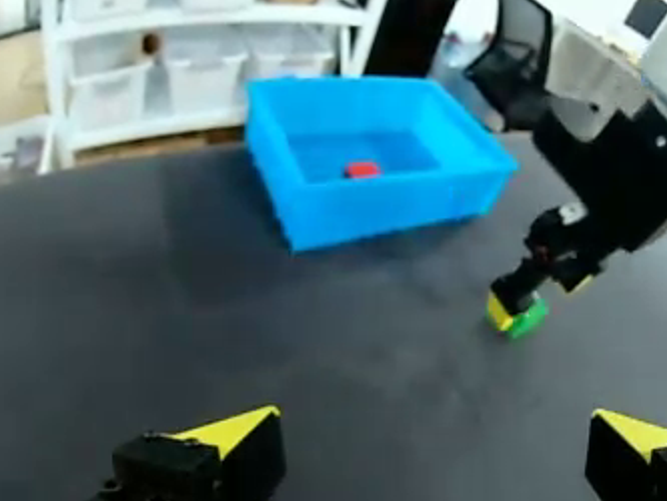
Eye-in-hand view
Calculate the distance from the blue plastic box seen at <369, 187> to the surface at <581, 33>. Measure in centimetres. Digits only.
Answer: 252.4
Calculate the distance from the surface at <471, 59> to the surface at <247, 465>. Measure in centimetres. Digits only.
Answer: 217.2
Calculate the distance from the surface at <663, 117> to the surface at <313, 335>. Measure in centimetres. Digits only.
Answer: 26.4
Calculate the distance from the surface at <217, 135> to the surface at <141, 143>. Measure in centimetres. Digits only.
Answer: 30.4
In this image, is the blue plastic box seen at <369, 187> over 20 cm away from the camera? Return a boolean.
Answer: True
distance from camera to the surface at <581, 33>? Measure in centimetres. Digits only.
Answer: 198.1
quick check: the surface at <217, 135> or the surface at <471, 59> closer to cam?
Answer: surface at <217, 135>
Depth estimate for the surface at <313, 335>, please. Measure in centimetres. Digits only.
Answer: 30.0
